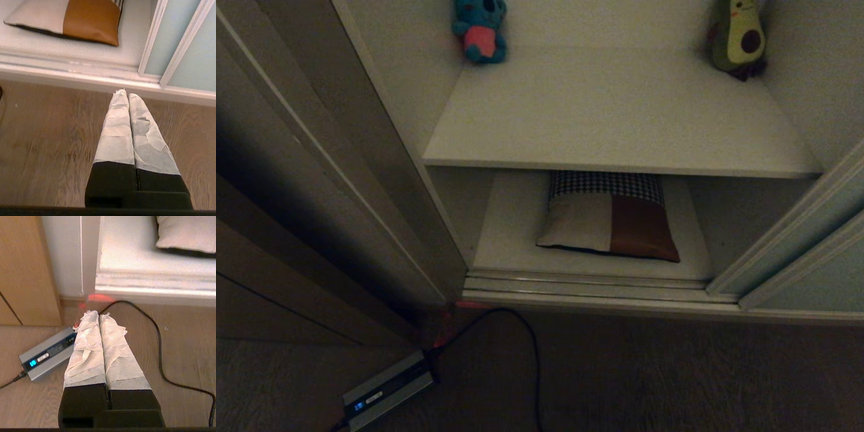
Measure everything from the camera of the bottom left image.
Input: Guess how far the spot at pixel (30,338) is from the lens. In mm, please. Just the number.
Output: 731
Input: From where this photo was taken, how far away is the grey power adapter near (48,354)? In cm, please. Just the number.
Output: 66.7
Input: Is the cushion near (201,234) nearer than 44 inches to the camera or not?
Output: yes
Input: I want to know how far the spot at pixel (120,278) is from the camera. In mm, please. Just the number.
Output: 819
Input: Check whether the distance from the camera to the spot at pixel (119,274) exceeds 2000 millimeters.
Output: no
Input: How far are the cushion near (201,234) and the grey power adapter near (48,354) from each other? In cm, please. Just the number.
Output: 71.6
